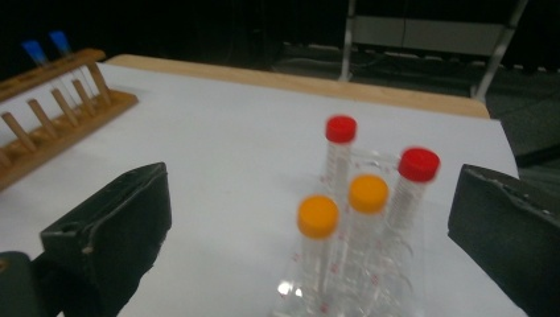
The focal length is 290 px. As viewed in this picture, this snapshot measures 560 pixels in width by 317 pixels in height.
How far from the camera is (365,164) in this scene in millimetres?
241

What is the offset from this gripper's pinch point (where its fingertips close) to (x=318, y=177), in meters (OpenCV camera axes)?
(0.036, 0.016, 0.217)

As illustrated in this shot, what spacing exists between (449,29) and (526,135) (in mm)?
632

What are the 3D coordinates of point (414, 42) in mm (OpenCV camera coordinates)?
(741, -634, 1572)

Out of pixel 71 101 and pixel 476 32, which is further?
pixel 476 32

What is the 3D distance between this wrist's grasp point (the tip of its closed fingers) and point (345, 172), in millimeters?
106

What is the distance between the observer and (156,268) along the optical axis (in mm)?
254

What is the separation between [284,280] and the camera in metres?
0.236

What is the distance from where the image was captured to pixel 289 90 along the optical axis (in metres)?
0.530

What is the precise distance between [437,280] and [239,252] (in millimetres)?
169

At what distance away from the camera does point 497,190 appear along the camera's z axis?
72 mm

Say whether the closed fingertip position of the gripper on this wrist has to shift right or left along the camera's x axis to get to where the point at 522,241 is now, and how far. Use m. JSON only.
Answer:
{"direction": "right", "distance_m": 0.047}

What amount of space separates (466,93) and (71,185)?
1888 millimetres

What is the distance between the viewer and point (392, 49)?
2.001m

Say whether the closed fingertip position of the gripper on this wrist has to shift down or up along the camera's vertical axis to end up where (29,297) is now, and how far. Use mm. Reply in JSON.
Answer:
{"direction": "down", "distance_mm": 16}

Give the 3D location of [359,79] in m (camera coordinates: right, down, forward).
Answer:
(0.506, -0.492, 1.806)

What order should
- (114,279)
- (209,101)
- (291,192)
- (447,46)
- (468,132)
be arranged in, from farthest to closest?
(447,46) > (209,101) > (468,132) > (291,192) > (114,279)

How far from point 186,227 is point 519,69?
2281 millimetres

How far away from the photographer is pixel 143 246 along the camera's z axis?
2.85 inches

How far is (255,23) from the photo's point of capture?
167.9cm

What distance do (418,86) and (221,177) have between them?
1.701m

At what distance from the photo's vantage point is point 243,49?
165.3cm

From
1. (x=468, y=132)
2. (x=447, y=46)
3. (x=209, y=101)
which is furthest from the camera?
(x=447, y=46)

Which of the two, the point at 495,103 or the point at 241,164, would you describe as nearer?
the point at 241,164

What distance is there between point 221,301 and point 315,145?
21.7 cm

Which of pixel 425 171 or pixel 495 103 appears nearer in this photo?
pixel 425 171

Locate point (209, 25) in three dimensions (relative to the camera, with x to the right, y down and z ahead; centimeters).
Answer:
(-38.0, -71.6, 154.8)
